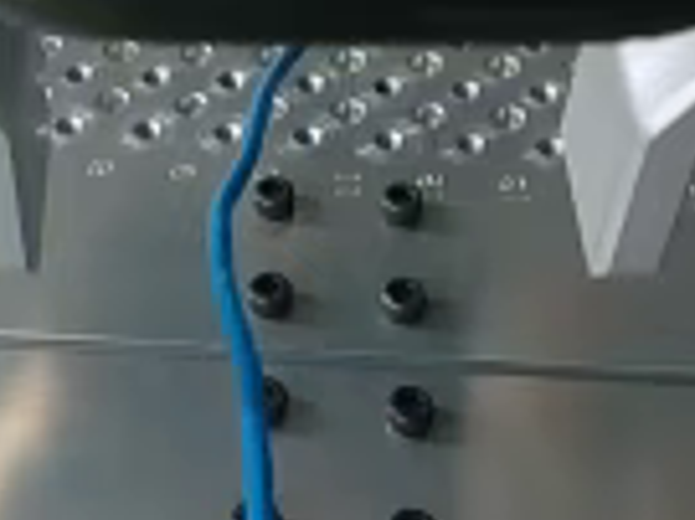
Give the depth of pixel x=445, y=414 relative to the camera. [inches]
13.1 inches

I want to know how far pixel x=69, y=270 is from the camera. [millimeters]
351 millimeters

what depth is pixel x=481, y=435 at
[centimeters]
32.9 centimeters

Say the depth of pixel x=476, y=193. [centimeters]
37.7 centimeters

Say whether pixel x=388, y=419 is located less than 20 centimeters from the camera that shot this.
no

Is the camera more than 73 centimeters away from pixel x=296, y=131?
no

